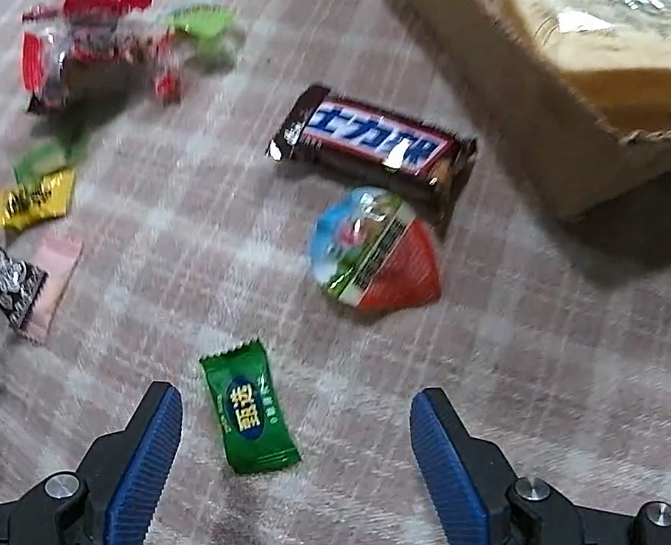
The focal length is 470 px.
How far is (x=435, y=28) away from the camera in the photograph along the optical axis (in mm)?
196

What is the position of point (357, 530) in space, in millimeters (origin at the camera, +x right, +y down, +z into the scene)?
(9, 89, 147)

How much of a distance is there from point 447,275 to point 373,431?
0.205ft

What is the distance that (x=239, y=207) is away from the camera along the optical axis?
0.191m

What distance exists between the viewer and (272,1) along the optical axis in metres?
0.227

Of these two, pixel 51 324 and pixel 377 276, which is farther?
pixel 51 324

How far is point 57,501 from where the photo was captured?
6.3 centimetres

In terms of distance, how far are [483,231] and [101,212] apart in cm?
16.6

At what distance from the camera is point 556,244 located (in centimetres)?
17.3

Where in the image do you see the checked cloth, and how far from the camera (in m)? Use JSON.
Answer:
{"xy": [557, 404], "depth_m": 0.153}

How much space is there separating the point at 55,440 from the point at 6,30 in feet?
1.005

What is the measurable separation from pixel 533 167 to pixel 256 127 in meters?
0.119

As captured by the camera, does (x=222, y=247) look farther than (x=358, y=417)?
Yes

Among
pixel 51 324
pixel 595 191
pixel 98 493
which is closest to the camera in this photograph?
pixel 98 493

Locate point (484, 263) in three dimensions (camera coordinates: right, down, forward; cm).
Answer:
(5.6, -0.3, 17.3)

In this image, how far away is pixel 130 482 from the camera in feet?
0.241

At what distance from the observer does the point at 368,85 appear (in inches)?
7.99

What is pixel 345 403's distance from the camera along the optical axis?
162mm

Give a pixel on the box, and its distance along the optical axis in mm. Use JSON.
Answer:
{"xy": [480, 43], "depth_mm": 155}

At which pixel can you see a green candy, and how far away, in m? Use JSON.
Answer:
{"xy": [250, 415], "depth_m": 0.157}
